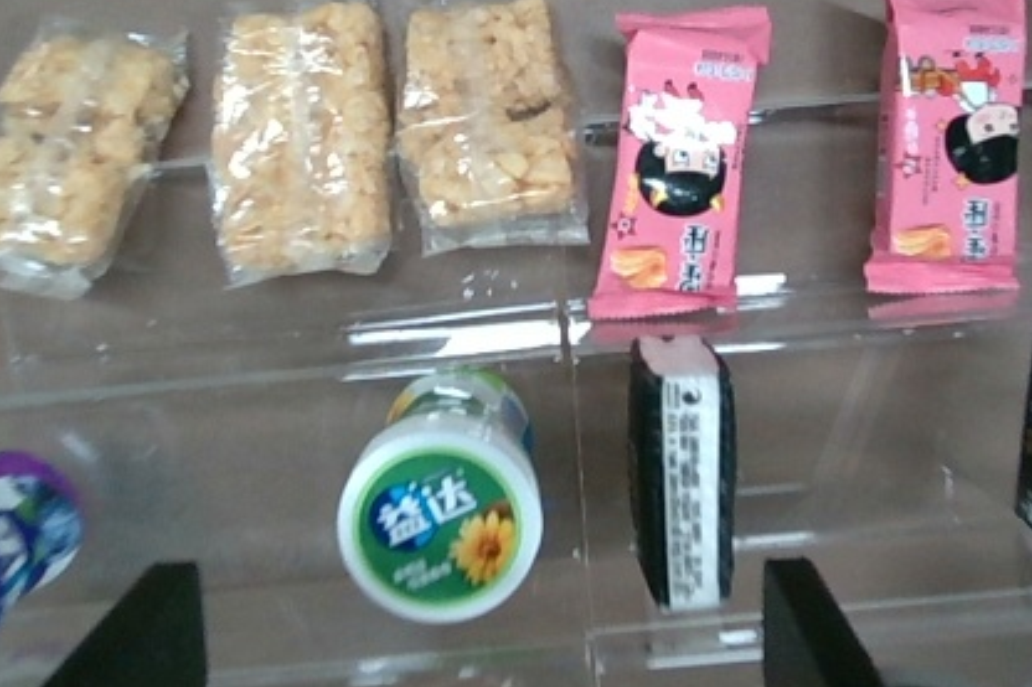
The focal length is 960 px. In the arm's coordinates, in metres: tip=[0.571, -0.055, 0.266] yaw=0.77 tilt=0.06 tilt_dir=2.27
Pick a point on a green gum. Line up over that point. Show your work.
Green gum: pixel (440, 514)
Where the gripper would land: (530, 323)
Error right in the image ≈ -0.022 m
Error up in the image ≈ -0.026 m
Image right, in the arm's axes = (cos(yaw), sin(yaw)) = (cos(0.77), sin(0.77)) = (0.718, 0.696)
Image up, in the arm's axes = (-sin(yaw), cos(yaw)) = (-0.696, 0.718)
Move = error right × image right + error up × image up = -0.022 × (0.718, 0.696) + (-0.026) × (-0.696, 0.718) = (0.002, -0.034) m
New position = tip + move = (0.571, -0.055) + (0.002, -0.034) = (0.573, -0.089) m
Distance to move = √(0.002² + (-0.034)²) = 0.034 m
Lined up before moving (within 0.02 m)? 0.034 ≥ 0.02, so no
